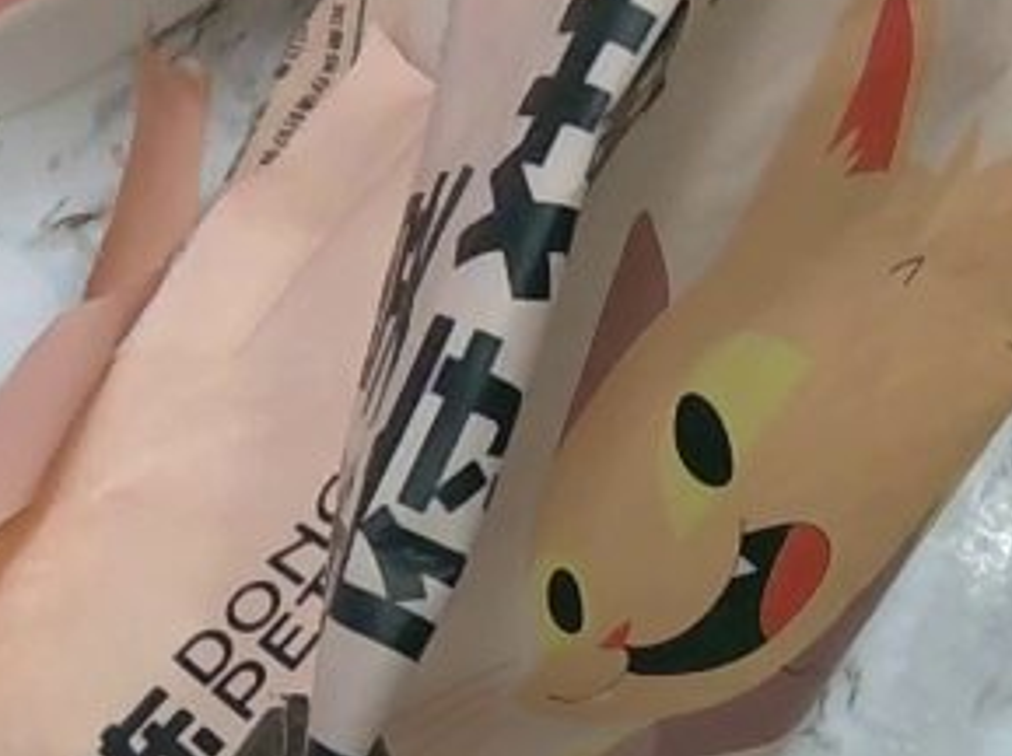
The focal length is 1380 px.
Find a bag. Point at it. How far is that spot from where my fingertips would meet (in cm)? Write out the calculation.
Where the fingertips would meet: pixel (318, 749), depth ≈ 14.9 cm
Bag: pixel (730, 103), depth ≈ 13.3 cm
Forward = object depth - fingertip depth = 13.3 - 14.9 = -1.6 cm
Right of the fingertips ≈ 4.1 cm
Down from the fingertips ≈ -6.5 cm
Total distance = √(forward² + right² + down²) = √((-1.6)² + 4.1² + (-6.5)²) = 7.8 cm
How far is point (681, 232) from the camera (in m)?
0.14
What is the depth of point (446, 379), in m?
0.10
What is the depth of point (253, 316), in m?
0.19
